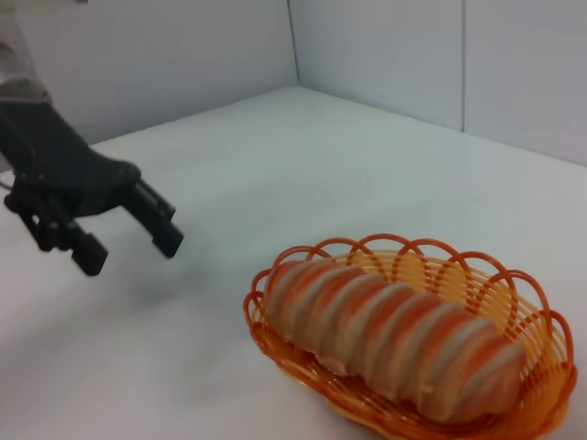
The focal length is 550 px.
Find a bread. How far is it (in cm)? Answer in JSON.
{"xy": [416, 347], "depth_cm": 26.8}
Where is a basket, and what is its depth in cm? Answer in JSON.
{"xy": [492, 297], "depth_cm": 32.1}
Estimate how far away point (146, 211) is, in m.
0.401
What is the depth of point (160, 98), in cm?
88.2
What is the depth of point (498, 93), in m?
0.591
